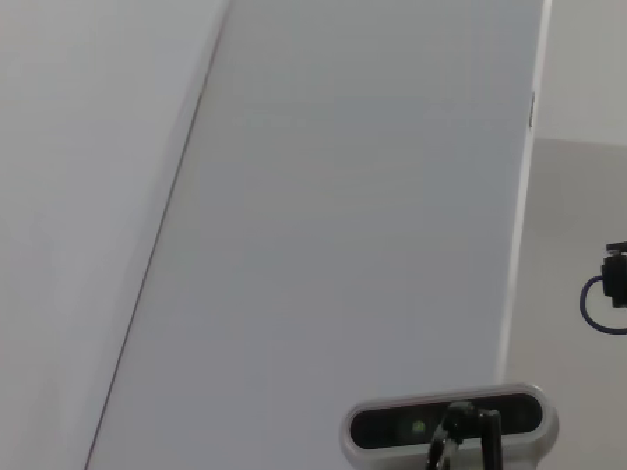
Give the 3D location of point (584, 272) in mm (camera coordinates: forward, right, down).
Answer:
(1977, 629, 88)

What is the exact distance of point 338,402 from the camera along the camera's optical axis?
857 millimetres

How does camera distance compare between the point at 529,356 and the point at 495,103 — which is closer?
the point at 495,103

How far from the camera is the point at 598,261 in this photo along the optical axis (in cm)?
198.2

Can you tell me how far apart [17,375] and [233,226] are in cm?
30.1

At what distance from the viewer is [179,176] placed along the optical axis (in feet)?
3.27

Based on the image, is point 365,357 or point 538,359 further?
point 538,359

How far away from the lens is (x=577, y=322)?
1.93 metres

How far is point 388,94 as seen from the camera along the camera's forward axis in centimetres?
99.4

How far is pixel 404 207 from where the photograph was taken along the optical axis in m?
0.93

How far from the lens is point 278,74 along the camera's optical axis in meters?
1.03

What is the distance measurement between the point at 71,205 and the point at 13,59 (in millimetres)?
155

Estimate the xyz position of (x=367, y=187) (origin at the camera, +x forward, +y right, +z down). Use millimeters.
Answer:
(949, 61, -53)

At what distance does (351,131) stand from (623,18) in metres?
1.55

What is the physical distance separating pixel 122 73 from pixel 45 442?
365mm

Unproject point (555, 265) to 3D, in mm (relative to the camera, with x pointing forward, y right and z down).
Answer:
(1996, 567, 72)

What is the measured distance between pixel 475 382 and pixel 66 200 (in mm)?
430

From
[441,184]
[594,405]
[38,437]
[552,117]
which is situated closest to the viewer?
[38,437]

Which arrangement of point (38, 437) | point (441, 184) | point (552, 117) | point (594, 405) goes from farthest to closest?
point (552, 117)
point (594, 405)
point (441, 184)
point (38, 437)

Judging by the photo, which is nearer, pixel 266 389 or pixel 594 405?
pixel 266 389

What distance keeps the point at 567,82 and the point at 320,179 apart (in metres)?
1.43

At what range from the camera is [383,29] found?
1034mm

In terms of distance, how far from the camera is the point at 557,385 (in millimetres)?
1877
